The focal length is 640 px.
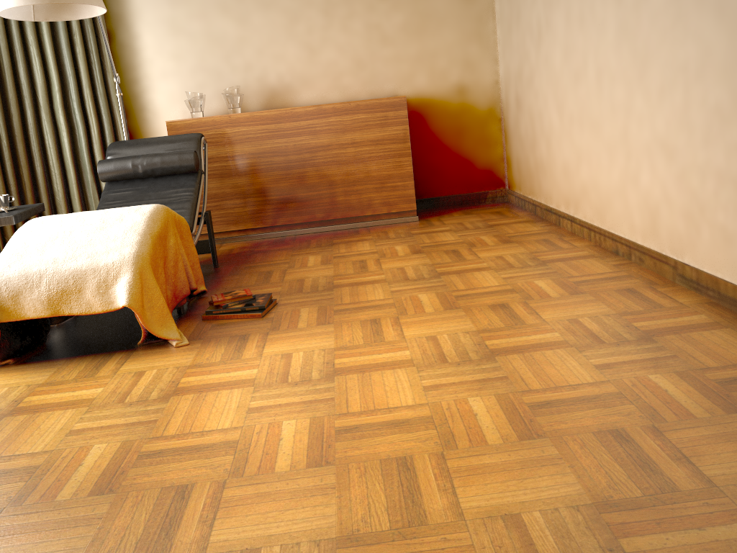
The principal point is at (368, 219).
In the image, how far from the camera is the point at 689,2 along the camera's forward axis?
2297 mm

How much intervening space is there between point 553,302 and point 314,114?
2.44m

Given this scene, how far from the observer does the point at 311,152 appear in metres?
4.47

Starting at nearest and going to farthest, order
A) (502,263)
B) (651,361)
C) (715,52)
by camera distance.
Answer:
1. (651,361)
2. (715,52)
3. (502,263)

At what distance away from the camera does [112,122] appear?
15.0 feet

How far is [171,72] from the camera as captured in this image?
475 cm

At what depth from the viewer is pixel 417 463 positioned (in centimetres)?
149

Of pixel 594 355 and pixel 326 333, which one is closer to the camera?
pixel 594 355

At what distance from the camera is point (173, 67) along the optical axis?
4743mm

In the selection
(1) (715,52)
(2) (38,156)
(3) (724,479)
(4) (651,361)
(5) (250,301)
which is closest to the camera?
(3) (724,479)

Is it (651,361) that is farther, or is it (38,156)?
(38,156)

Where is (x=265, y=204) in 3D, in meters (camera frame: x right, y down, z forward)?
(-0.73, -0.10, 4.51)

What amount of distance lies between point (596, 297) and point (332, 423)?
131 cm

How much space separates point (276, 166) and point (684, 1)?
2.83m

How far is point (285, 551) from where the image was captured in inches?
48.7

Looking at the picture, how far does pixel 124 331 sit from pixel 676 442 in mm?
2172

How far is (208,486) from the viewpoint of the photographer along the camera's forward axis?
1.49 m

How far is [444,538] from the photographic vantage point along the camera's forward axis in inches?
48.2

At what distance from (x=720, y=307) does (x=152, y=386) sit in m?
2.00

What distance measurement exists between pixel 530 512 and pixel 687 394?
667 millimetres

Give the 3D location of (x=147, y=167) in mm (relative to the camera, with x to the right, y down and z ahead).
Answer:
(-1276, -299, 3666)

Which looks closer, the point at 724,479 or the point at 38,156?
the point at 724,479

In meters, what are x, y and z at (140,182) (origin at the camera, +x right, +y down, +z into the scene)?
(-1.34, -0.22, 3.73)
